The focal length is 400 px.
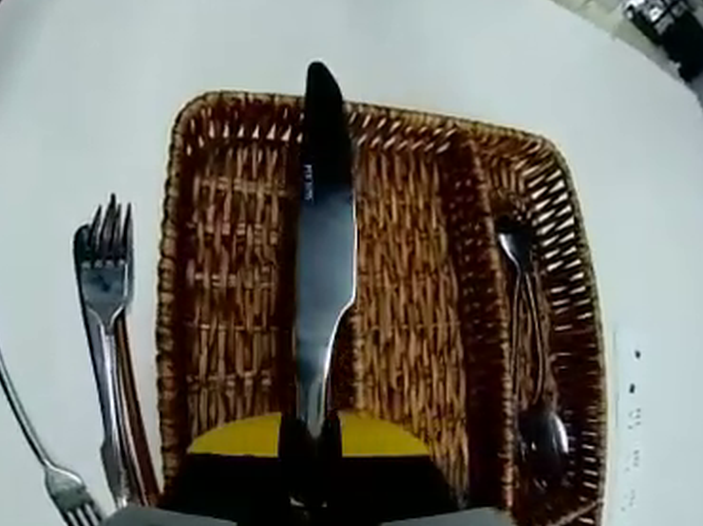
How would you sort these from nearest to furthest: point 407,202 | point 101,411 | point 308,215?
1. point 308,215
2. point 101,411
3. point 407,202

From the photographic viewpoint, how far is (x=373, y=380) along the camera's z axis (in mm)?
219

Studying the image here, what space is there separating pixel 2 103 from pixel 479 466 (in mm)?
404

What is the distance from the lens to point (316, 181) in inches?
5.36

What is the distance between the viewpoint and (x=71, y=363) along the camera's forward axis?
0.173 meters

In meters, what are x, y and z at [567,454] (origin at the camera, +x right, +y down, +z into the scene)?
(0.153, 0.134, 0.227)

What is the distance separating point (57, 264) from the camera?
18.3cm

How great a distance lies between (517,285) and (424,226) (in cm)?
7.8

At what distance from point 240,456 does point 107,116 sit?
0.232 metres

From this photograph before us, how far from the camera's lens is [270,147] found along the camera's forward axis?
0.775ft

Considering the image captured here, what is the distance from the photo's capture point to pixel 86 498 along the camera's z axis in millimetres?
155

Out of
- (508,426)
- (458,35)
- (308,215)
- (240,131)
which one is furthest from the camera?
(458,35)

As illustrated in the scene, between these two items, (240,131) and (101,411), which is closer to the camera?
(101,411)

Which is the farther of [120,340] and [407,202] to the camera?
[407,202]

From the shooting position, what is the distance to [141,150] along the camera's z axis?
21.6 centimetres

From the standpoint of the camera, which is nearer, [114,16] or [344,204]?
[344,204]

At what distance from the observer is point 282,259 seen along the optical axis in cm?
22.2

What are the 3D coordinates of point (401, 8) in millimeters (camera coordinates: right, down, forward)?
(55, -239, 324)

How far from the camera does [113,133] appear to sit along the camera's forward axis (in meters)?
0.212

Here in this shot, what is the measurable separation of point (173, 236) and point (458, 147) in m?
0.177

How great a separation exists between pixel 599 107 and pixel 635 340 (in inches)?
10.58

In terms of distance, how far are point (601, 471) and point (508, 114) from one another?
0.296 metres

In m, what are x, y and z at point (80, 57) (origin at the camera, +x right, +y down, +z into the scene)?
(-0.195, -0.150, 0.216)
